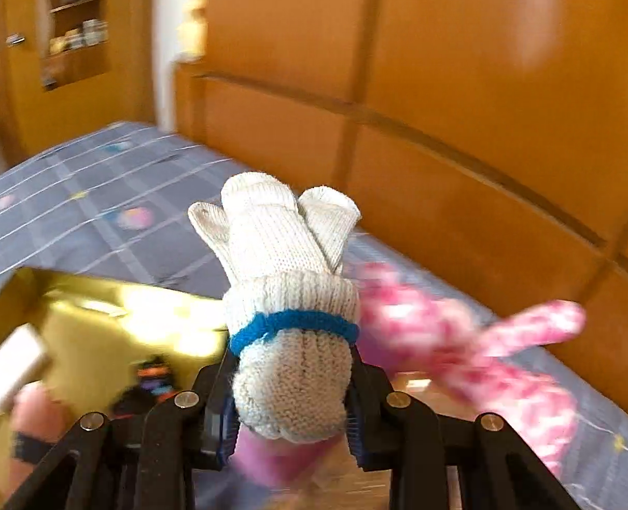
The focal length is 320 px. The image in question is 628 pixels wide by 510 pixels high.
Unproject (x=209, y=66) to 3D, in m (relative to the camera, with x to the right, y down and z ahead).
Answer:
(-0.204, -0.383, 0.539)

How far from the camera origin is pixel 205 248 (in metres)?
0.393

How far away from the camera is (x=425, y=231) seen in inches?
16.72

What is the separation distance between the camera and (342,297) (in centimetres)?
10.4

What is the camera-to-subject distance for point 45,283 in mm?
278

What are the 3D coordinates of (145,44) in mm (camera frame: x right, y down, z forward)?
(-967, -1252, 1391)

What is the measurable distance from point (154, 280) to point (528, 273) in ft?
1.522

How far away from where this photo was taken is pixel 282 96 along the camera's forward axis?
0.470 meters

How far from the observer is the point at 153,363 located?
9.15 inches

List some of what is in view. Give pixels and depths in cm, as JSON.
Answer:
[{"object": "white knit glove", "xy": [285, 286], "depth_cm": 10.0}, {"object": "tray", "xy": [91, 322], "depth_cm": 28.0}]

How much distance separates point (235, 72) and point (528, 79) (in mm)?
481

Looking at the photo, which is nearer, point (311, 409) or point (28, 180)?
point (311, 409)

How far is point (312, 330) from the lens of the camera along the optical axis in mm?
95

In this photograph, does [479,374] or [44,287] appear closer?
[479,374]

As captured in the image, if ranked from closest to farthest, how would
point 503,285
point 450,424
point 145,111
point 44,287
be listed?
point 450,424 < point 44,287 < point 503,285 < point 145,111

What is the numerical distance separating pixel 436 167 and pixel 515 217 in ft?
0.384

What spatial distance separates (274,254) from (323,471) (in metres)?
0.118

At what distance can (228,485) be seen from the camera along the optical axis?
196mm
